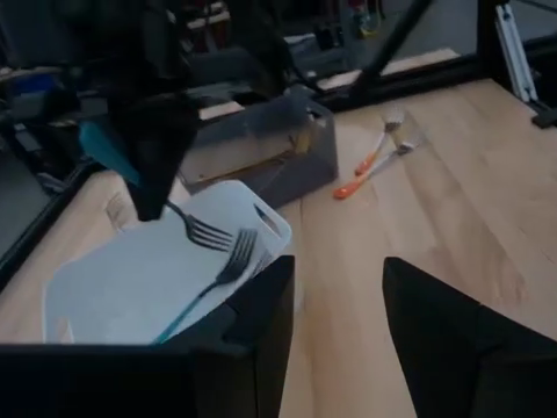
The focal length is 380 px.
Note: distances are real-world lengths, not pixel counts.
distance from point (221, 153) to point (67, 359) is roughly 58 cm
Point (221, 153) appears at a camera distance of 60 cm.
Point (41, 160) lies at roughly 279 cm from the camera.
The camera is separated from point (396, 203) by 41 cm.
